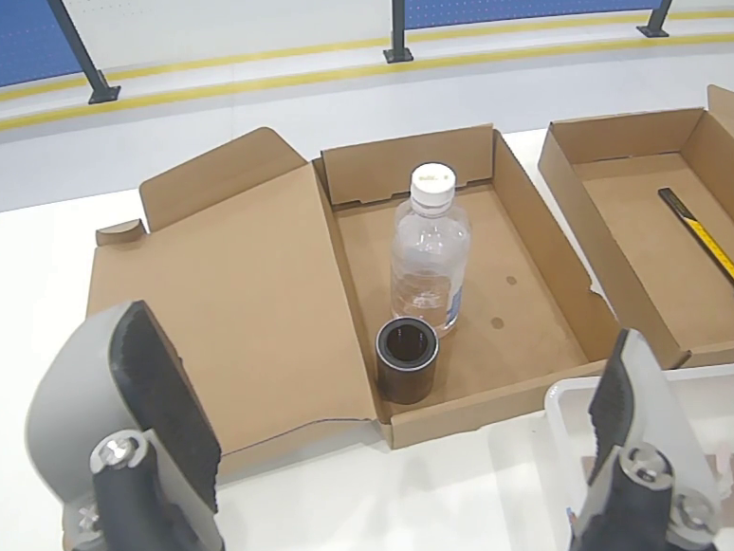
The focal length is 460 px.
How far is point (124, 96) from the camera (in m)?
2.20
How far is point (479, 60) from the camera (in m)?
2.29
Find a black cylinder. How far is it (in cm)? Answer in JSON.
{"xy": [407, 358], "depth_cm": 39.0}
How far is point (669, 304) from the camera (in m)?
0.47
